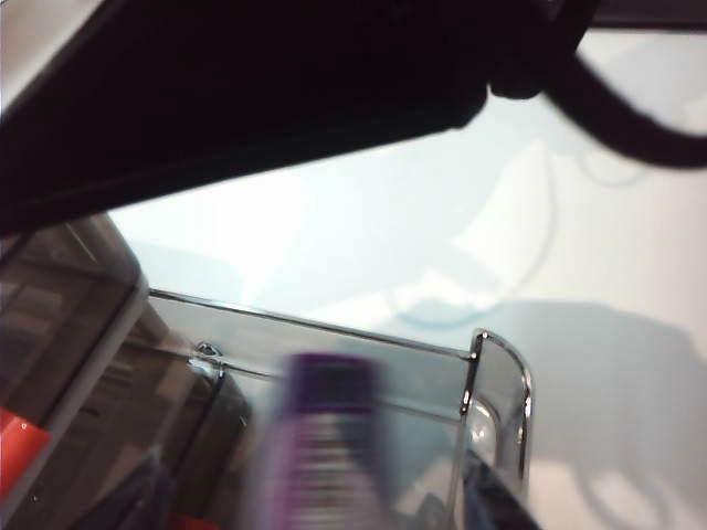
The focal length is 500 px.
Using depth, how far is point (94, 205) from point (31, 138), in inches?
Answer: about 0.5 inches
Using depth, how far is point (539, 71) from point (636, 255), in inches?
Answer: about 8.5 inches
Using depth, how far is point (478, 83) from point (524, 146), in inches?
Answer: about 10.5 inches
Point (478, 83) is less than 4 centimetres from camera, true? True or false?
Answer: false
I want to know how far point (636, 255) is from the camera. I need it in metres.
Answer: about 0.271 metres
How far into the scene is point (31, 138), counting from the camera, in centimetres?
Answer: about 7.5 centimetres
